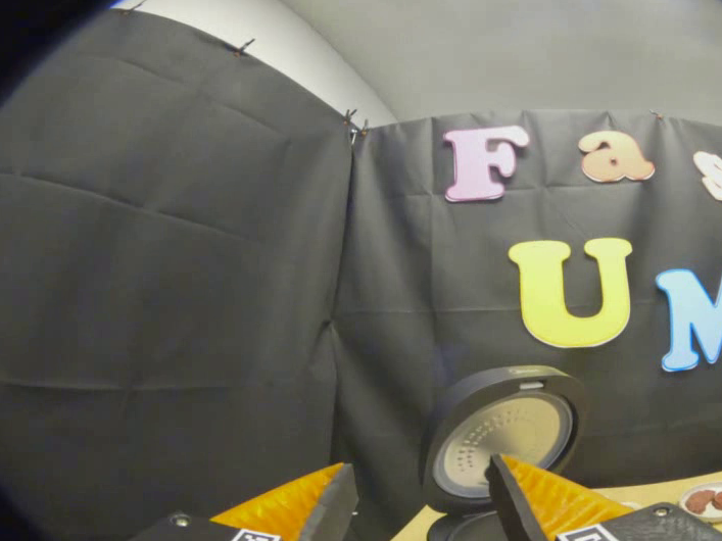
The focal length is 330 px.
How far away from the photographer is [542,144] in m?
0.967

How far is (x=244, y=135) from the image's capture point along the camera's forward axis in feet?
2.938

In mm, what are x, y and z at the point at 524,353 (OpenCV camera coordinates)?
(433, 251, 765)

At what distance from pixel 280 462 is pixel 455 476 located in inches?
22.38

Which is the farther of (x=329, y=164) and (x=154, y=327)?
(x=329, y=164)

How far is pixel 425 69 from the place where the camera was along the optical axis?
90.88 inches

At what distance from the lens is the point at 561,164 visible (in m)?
0.906

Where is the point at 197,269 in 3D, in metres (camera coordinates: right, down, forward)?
(-0.396, -0.010, 0.718)

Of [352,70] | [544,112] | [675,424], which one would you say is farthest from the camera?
[352,70]

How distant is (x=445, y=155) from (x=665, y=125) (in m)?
0.950

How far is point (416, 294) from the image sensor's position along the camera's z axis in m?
0.987

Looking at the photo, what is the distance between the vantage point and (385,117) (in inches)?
110.53

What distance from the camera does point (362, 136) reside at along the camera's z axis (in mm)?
1381

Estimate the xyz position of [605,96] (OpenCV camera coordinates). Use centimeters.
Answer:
(187.5, -174.4, 176.3)

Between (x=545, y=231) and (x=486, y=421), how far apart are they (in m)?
0.723

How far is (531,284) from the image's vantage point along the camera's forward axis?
2.691 ft

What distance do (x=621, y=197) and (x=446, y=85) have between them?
7.605 feet

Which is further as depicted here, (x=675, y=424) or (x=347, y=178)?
(x=347, y=178)

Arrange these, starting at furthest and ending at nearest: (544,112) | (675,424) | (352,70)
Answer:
1. (352,70)
2. (544,112)
3. (675,424)

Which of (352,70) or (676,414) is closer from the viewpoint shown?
(676,414)

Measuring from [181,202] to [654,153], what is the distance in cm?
147.4

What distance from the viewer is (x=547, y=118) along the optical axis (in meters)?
1.000

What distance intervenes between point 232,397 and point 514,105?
10.193 ft
